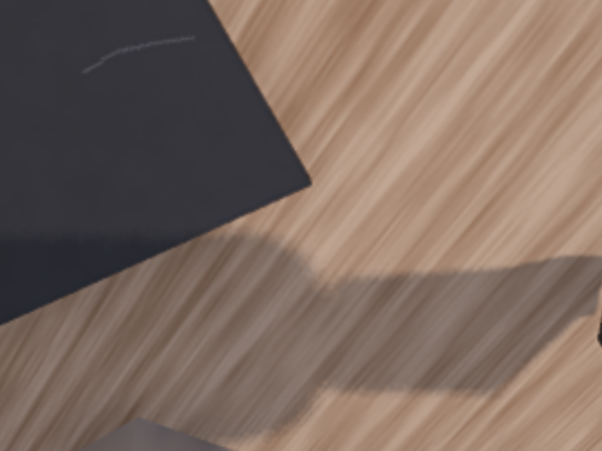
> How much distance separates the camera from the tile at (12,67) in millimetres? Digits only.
105
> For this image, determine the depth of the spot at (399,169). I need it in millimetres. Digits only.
117
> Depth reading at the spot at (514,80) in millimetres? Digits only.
110
